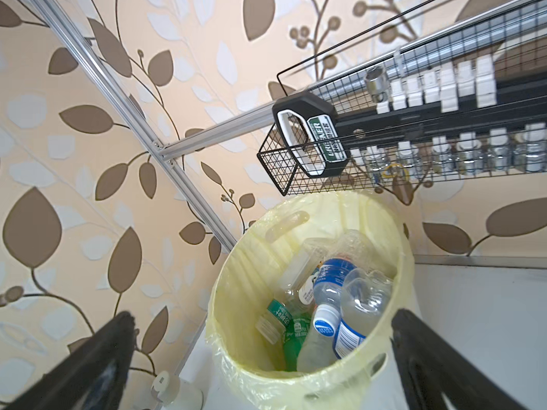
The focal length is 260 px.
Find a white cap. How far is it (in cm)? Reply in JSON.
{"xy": [325, 321], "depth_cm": 33.6}
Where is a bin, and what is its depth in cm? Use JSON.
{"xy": [330, 390], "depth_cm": 23.6}
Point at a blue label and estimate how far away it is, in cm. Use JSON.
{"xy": [336, 268], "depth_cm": 36.2}
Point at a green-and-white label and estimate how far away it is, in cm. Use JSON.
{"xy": [276, 308], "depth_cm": 44.7}
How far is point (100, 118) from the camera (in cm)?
67.3
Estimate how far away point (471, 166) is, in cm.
26.9
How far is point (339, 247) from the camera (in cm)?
40.9
